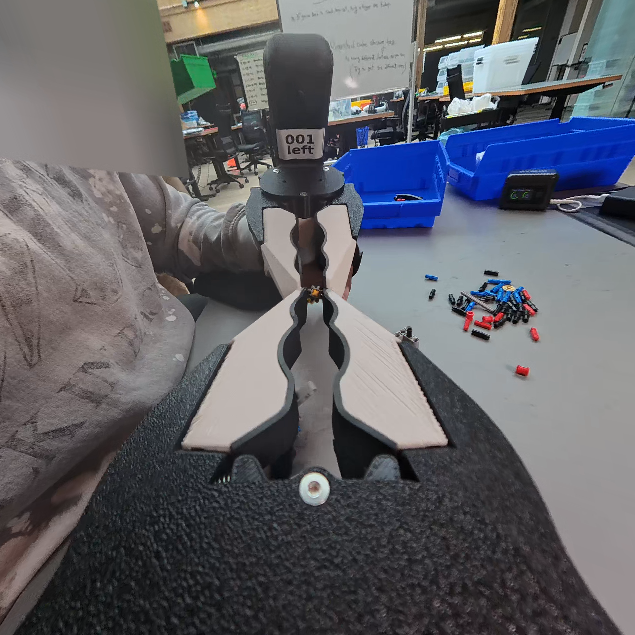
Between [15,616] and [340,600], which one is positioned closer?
[340,600]

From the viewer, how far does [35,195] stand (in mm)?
199

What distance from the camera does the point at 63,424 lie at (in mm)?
172

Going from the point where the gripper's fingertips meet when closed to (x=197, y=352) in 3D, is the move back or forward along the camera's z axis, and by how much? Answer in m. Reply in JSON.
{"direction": "forward", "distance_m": 0.150}

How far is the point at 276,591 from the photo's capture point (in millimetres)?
40

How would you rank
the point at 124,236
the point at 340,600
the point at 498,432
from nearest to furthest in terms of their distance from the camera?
the point at 340,600
the point at 498,432
the point at 124,236

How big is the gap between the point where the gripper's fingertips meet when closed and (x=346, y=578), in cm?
12.4

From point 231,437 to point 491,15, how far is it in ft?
26.384

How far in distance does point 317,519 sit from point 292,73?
229 millimetres

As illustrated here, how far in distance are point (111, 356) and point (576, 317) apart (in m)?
0.433

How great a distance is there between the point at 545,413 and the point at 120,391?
0.322 meters

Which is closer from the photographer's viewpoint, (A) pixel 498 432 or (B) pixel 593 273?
(A) pixel 498 432

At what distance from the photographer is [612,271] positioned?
1.034ft

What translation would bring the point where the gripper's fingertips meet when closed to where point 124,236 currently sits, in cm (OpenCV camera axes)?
(-19.8, -6.9, 12.1)

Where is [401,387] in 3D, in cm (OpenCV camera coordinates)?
(2.5, 2.1, 7.8)

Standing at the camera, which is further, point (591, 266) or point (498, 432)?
point (591, 266)

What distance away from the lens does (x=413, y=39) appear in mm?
1832

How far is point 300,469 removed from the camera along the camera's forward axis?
189 mm

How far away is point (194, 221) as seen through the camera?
1.212ft

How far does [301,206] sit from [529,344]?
0.793 ft

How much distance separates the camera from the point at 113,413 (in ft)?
0.638

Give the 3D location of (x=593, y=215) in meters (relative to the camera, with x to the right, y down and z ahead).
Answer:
(0.450, -0.166, 0.434)

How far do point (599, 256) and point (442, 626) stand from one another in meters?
0.479

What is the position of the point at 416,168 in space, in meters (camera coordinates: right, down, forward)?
(0.241, -0.364, 0.650)

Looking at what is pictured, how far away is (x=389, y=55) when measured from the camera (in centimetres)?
188.6

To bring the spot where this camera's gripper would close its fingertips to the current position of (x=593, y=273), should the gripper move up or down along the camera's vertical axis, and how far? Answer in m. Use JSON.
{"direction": "up", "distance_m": 0.038}

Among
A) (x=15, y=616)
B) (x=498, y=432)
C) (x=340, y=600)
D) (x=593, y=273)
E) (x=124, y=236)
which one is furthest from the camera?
(x=593, y=273)
